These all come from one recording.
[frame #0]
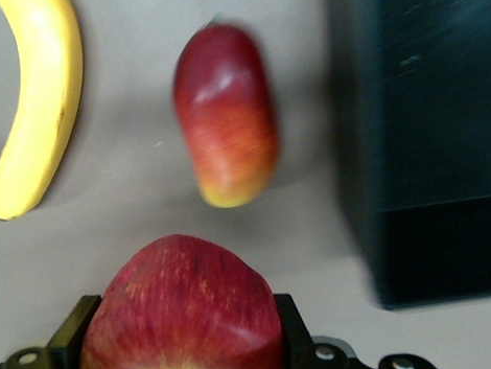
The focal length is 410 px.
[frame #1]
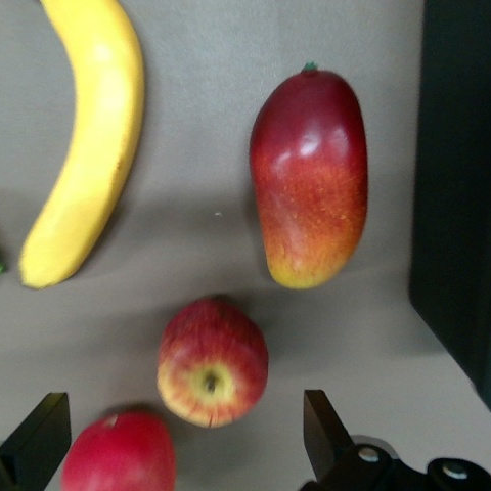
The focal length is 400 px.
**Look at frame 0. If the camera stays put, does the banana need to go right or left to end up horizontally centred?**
right

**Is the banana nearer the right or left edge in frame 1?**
left

